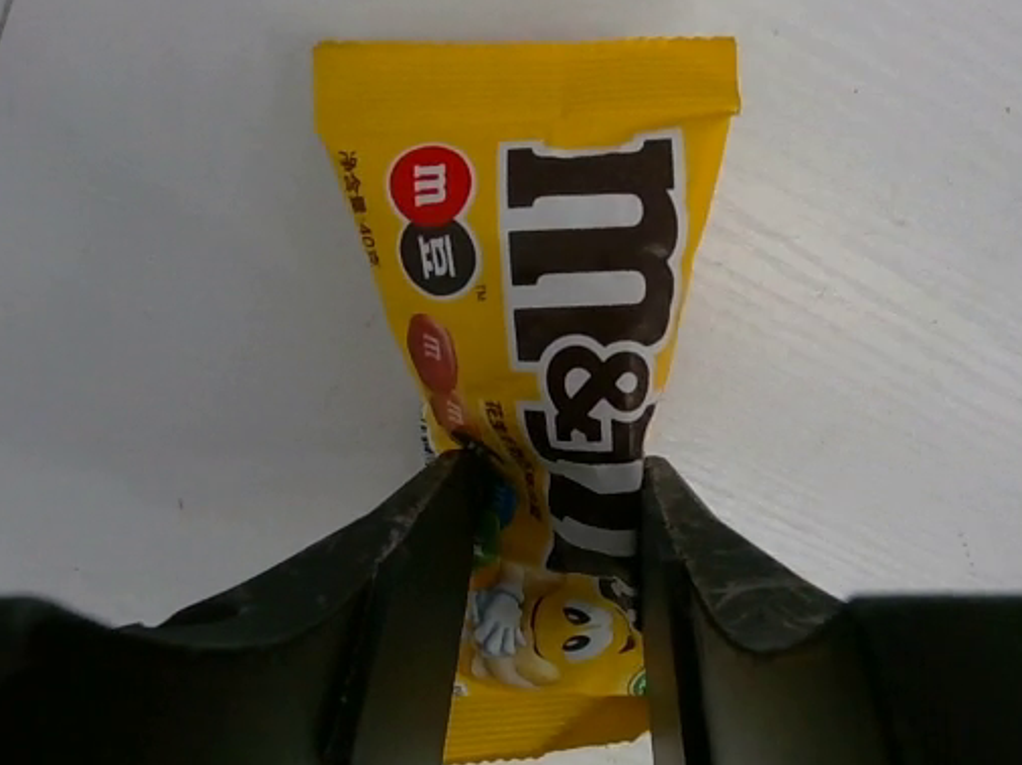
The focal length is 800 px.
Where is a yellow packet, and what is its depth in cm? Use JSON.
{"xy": [527, 183], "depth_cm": 11.4}
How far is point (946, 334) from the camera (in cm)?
16.4
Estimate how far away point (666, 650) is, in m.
0.096
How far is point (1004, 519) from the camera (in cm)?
17.9
